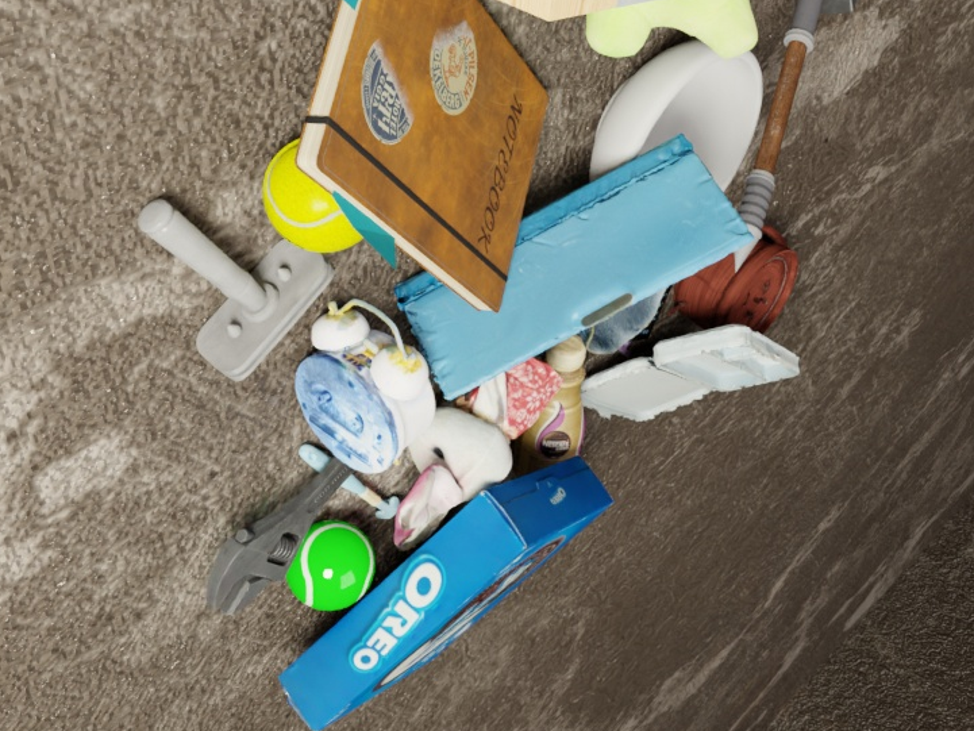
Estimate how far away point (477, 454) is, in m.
0.890
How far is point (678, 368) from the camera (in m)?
1.163
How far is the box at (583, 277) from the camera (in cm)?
84.9
